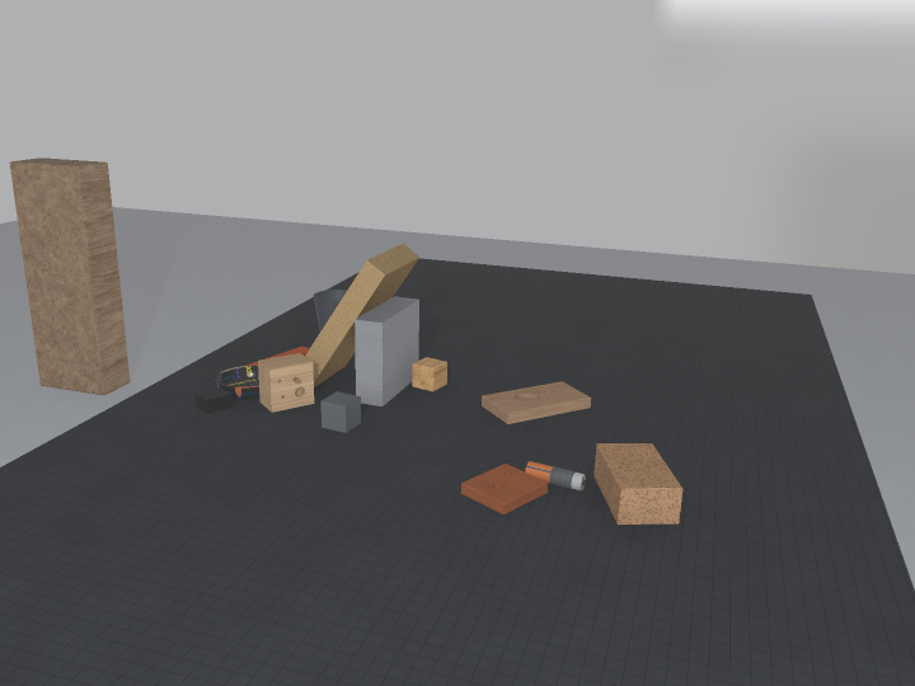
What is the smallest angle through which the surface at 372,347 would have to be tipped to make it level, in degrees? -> 90
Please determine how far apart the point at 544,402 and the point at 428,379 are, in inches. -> 6.6
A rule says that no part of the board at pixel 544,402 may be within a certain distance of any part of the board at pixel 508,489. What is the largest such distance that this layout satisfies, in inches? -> 5.4
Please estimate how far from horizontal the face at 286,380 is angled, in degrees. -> 90
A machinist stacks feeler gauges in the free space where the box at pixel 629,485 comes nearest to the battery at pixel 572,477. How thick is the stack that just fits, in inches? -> 0.6
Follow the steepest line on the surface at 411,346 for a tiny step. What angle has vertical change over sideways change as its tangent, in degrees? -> 90
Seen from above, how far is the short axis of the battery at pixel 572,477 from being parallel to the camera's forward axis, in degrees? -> 27
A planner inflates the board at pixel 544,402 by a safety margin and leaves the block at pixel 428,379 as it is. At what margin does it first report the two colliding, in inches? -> 3.1
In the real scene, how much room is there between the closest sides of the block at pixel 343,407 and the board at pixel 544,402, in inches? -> 6.6
